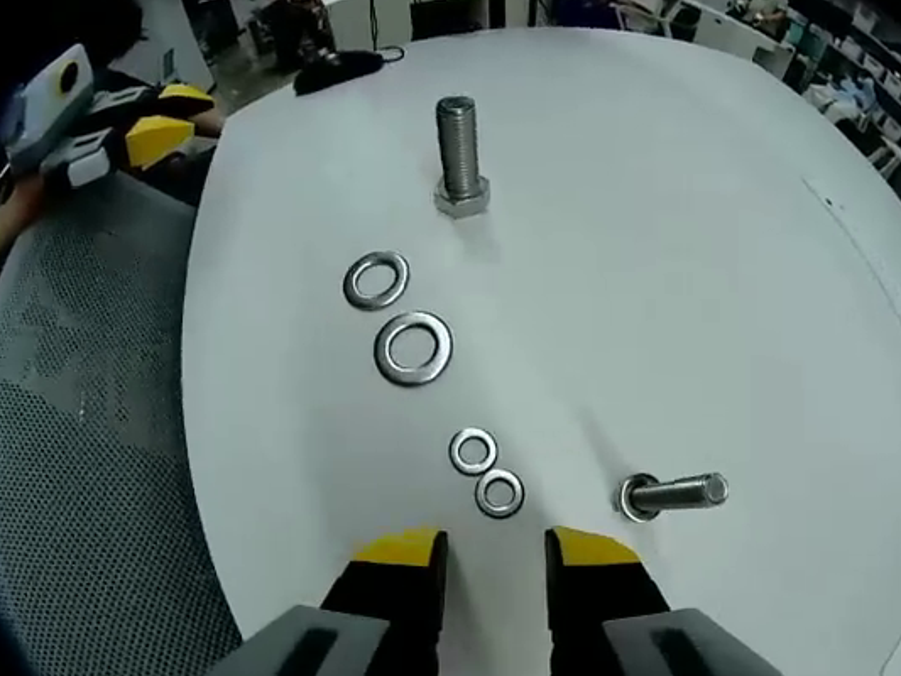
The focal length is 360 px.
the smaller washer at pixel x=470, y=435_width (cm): 2
